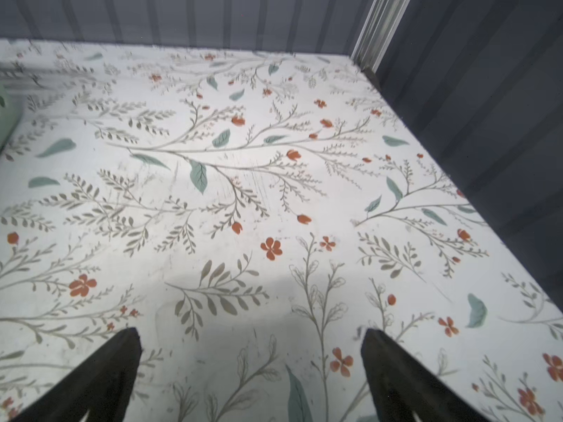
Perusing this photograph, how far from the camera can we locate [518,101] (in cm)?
28.4

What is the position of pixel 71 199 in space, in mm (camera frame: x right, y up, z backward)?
(-173, 9, -177)

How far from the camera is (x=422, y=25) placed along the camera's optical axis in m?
0.386

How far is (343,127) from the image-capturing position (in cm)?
32.3

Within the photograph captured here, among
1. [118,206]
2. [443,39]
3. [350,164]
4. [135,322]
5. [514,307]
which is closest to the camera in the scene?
[135,322]

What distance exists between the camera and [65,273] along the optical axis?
14.5cm

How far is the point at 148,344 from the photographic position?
5.35 inches

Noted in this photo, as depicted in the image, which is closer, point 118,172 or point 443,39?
point 118,172

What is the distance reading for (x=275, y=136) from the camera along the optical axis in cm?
28.0

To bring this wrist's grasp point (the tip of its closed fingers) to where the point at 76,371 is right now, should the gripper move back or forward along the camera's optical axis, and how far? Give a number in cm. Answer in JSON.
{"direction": "back", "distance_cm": 3.0}

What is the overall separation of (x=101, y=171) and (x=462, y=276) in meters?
0.327

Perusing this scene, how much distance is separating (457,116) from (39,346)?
0.474 m

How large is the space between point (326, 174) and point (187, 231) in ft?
0.504

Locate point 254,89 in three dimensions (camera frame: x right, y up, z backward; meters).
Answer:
(-0.040, 0.165, -0.340)

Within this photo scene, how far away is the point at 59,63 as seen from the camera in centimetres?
28.3

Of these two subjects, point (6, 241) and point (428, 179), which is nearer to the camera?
point (6, 241)

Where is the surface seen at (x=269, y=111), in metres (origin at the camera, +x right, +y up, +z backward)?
(-0.018, 0.122, -0.310)

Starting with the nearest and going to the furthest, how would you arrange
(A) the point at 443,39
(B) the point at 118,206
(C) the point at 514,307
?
(B) the point at 118,206, (C) the point at 514,307, (A) the point at 443,39

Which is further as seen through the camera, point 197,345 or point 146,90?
point 146,90

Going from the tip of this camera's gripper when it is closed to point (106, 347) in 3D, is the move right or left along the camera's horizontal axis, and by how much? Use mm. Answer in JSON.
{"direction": "left", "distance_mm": 50}

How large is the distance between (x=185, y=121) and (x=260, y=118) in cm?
9.2

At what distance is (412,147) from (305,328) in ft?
0.892

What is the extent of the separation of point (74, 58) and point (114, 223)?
28.8cm

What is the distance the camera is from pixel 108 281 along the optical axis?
0.149 metres

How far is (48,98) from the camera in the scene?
0.785ft

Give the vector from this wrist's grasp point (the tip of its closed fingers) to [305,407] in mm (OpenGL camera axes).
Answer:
(23, -55, -43)

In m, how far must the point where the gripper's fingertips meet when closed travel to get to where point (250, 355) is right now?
0.062
